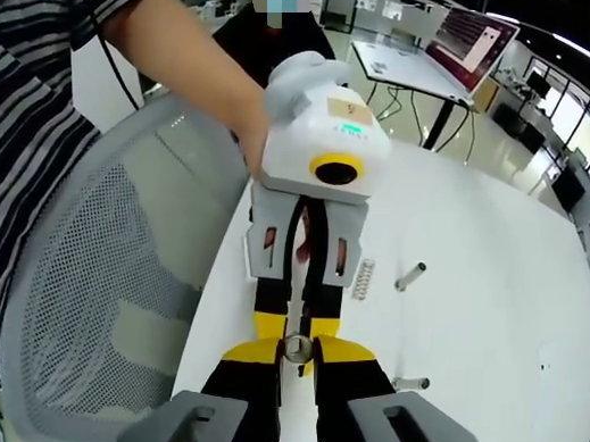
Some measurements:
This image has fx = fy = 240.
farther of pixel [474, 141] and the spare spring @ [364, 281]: pixel [474, 141]
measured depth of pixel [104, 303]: 18 cm
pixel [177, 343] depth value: 26 cm
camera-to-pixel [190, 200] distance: 29 cm
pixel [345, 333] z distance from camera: 24 cm
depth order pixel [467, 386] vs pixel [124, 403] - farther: pixel [467, 386]
